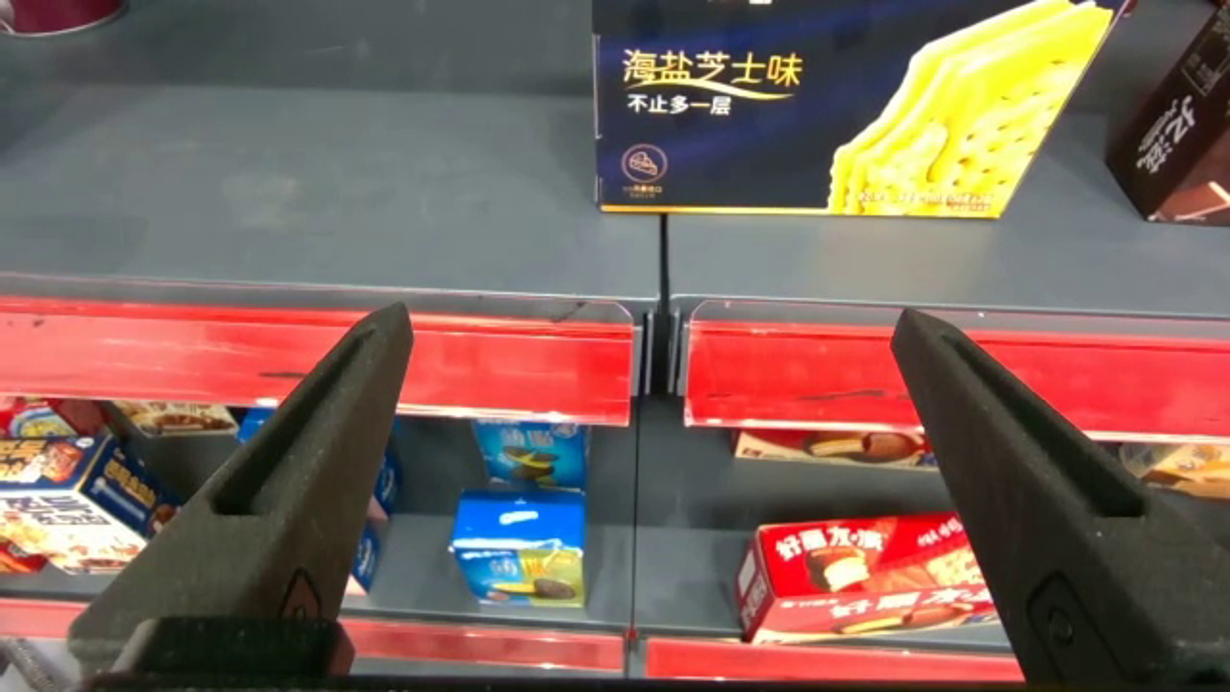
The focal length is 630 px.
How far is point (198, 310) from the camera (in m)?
0.23
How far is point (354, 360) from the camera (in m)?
0.10
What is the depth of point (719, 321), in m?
0.23
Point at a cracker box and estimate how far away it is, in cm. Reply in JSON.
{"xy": [846, 106], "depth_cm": 22.1}
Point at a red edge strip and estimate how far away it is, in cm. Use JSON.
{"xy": [462, 366], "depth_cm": 24.0}
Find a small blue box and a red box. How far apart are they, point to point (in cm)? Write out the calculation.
Small blue box: pixel (519, 548), depth ≈ 45.9 cm
Red box: pixel (865, 577), depth ≈ 46.3 cm
Offset across the image ≈ 25.6 cm
Depth offset = 46.3 − 45.9 = 0.4 cm
Distance = √(offset across the image² + depth offset²) = √(25.6² + 0.4²) = 25.6 cm
